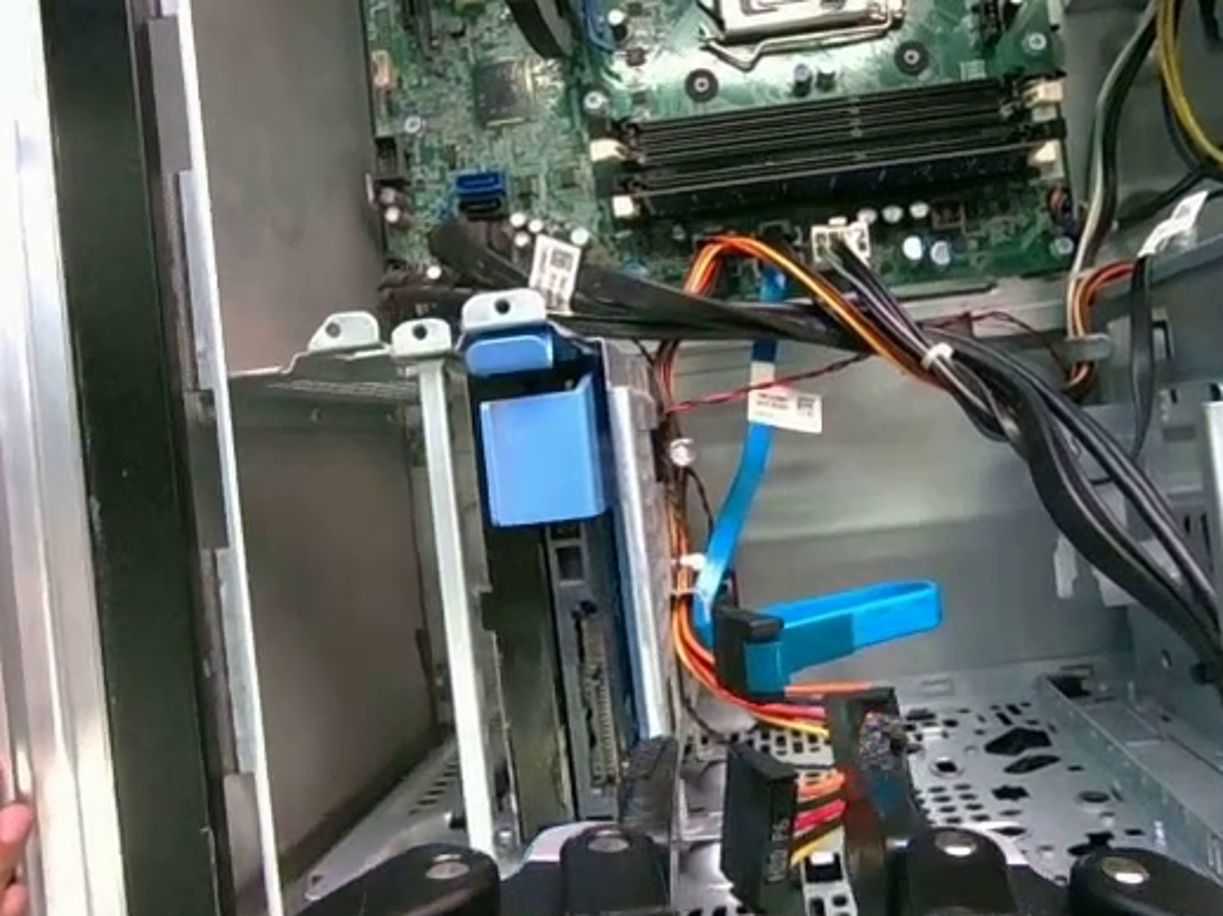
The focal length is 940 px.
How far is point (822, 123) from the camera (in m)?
0.322
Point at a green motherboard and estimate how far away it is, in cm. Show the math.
Location: (780, 36)
Edges: (371, 61), (1058, 61)
Span in pixels = 1058 − 371 = 687 px
Physical span ≈ 24.4 cm
Distance = focal length × physical span ÷ span in pixels = 940 × 24.4 ÷ 687 = 33.4 cm
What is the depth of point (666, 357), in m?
0.282
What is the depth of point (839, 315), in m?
0.276
